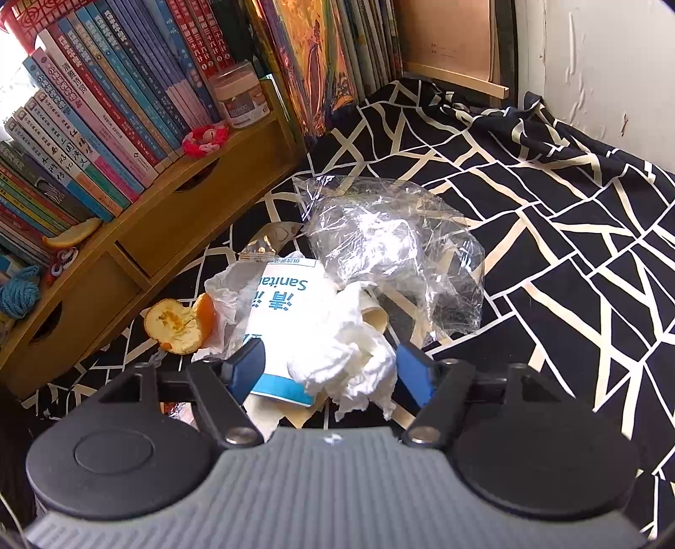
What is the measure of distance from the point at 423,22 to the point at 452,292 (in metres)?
0.364

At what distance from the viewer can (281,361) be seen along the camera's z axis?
0.617 feet

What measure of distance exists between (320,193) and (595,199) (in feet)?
0.919

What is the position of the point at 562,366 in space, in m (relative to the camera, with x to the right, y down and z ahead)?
(0.151, 0.065, 0.159)

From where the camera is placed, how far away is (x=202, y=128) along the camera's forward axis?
30.5cm

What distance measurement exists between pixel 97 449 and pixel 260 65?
38.1 cm

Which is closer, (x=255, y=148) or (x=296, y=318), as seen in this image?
(x=296, y=318)

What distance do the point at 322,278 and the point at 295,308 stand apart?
0.106ft

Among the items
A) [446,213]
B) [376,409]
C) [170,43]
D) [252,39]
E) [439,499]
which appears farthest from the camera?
[252,39]

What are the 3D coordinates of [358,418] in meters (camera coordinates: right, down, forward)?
(0.016, 0.093, 0.179)

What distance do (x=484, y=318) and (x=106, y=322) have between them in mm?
367

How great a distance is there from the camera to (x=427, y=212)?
0.654 ft

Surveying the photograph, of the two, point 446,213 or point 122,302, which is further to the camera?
point 122,302

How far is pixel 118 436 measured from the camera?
0.044 m

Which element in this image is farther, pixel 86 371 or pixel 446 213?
pixel 86 371

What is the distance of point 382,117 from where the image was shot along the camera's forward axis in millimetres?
358

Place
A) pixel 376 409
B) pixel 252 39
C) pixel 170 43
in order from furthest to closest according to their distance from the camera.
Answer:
pixel 252 39 → pixel 170 43 → pixel 376 409

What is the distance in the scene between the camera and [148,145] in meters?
0.279

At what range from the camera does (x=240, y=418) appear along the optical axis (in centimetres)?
6.1

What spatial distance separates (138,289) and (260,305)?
0.588 feet

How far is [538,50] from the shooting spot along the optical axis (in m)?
0.240

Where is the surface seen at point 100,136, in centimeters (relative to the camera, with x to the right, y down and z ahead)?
(-22.9, -13.0, 22.5)

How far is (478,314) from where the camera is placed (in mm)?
194
